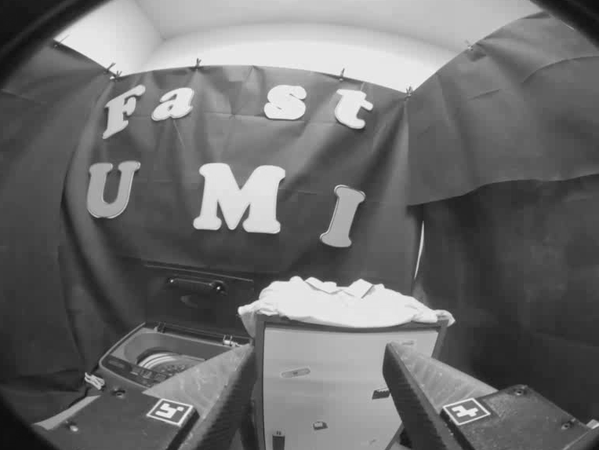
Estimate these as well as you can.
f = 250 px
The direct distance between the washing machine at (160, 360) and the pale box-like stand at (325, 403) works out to 0.54m.
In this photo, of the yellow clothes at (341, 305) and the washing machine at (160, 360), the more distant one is the washing machine.
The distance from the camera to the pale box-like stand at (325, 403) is 0.42m.
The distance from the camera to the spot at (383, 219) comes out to 1.06m.
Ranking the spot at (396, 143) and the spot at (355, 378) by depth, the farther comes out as the spot at (396, 143).
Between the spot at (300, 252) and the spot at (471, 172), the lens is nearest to the spot at (471, 172).
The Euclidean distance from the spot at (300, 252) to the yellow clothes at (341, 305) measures 0.57m.
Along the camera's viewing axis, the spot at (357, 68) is 1.11m out.
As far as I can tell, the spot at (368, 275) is 1.06m from the camera.
